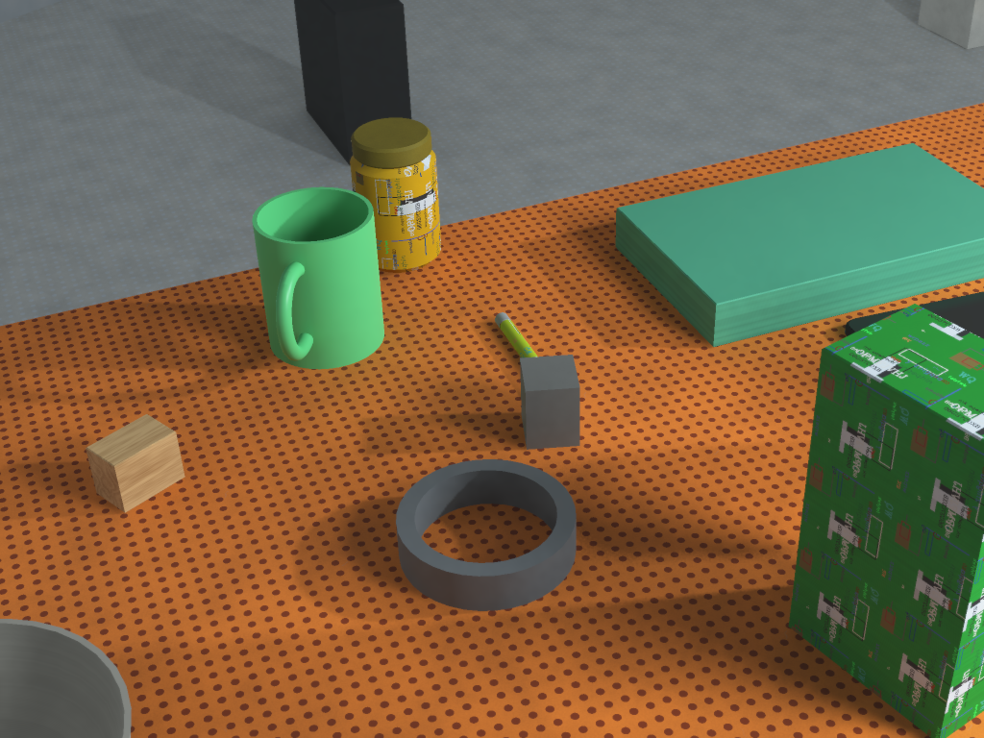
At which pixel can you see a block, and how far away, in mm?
(550, 402), 811 mm

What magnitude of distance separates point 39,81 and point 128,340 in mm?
2296

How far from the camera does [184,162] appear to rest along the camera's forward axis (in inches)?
105.15

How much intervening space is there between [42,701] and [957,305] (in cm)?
62.2

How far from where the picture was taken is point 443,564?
713mm

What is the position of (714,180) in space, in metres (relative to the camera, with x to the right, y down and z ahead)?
(0.177, -0.150, 1.111)

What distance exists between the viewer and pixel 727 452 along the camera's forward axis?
0.821 metres

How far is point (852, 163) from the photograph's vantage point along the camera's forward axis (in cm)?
105.3

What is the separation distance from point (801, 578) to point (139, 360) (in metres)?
0.466

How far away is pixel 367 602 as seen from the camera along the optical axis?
0.726m

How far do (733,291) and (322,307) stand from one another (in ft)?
0.868

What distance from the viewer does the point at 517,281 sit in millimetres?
991

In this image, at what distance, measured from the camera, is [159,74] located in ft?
9.981

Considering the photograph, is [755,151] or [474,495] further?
[755,151]

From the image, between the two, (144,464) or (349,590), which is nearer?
(349,590)

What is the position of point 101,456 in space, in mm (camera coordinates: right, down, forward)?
(-218, 49, 781)

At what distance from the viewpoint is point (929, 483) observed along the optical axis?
58.2 cm

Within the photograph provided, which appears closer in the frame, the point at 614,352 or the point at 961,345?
the point at 961,345
